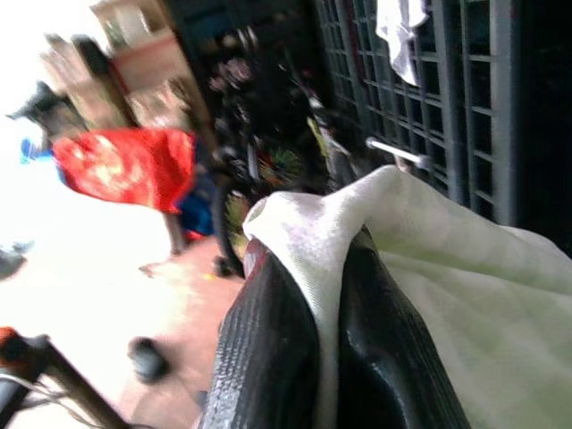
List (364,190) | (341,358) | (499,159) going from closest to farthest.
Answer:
(341,358), (364,190), (499,159)

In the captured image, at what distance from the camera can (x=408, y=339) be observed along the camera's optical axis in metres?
0.058

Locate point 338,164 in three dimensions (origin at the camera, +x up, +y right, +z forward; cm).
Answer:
(16.8, 18.7, 130.2)

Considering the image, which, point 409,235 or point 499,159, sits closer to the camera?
point 409,235

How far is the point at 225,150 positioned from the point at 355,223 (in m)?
1.332

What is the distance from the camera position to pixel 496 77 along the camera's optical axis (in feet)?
2.547

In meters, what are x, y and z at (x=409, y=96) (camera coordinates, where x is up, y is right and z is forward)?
(0.362, 0.389, 1.135)

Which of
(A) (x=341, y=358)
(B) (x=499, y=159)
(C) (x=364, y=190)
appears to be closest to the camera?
(A) (x=341, y=358)

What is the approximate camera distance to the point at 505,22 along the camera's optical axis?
0.716m

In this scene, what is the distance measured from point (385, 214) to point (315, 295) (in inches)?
1.67

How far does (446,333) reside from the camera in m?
0.088

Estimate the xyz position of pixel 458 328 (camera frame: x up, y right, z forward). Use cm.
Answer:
(-3.0, 4.4, 9.2)

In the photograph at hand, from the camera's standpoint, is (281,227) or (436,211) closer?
(281,227)

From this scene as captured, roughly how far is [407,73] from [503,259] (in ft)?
3.595

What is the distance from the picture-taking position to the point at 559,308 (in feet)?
0.384

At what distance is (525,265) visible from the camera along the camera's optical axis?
12.4 cm

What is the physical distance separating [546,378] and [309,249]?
0.081 meters

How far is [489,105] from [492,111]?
4.1 cm

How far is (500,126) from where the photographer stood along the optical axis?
80.1cm

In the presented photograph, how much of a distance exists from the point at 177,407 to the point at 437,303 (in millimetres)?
1125

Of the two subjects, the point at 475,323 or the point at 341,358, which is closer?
the point at 341,358

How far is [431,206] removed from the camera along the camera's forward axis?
10.8cm

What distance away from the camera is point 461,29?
839 mm
